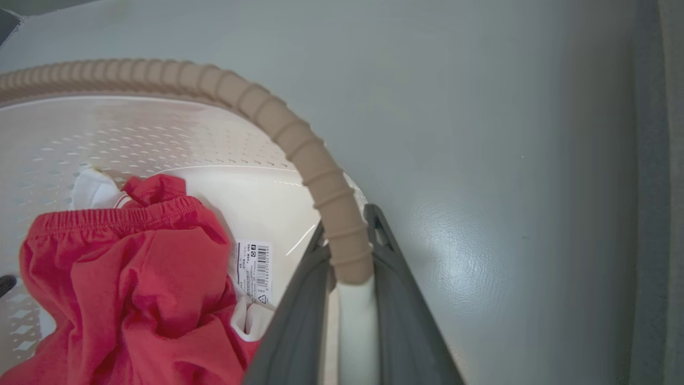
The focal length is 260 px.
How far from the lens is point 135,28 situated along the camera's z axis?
27.6 cm

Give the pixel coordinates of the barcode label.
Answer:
(254, 269)
